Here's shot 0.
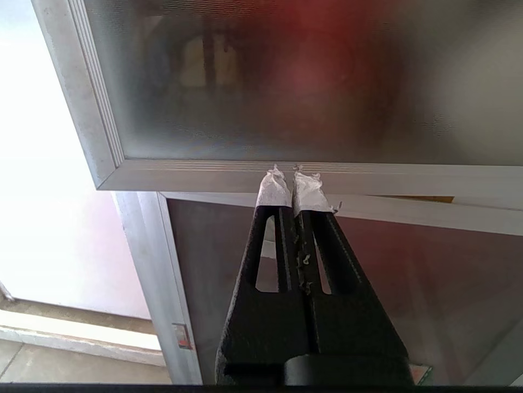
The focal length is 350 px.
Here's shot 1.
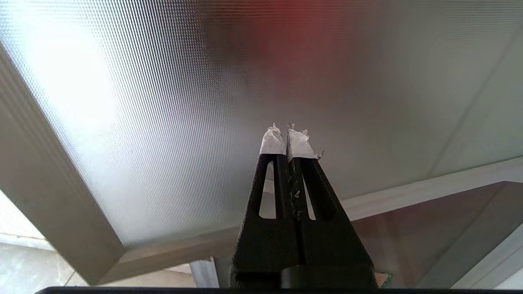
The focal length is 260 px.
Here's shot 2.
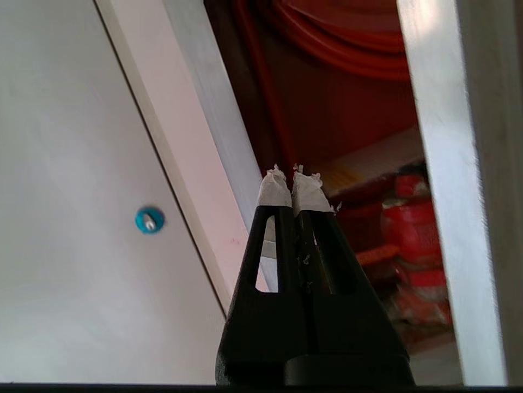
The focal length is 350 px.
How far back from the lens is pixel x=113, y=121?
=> 577 millimetres
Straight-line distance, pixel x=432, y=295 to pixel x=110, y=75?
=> 592 millimetres
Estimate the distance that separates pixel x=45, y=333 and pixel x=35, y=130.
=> 376 millimetres
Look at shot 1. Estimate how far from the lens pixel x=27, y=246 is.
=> 1197 millimetres
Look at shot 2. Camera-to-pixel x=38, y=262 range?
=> 620 millimetres
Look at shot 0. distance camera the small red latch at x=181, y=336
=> 618 millimetres
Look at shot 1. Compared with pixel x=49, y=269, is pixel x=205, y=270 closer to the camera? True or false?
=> true
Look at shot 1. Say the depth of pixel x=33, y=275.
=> 1111 millimetres
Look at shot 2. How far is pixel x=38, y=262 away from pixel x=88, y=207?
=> 139 millimetres
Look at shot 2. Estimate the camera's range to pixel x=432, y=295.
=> 499 millimetres
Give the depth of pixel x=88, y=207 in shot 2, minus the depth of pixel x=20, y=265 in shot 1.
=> -535 millimetres
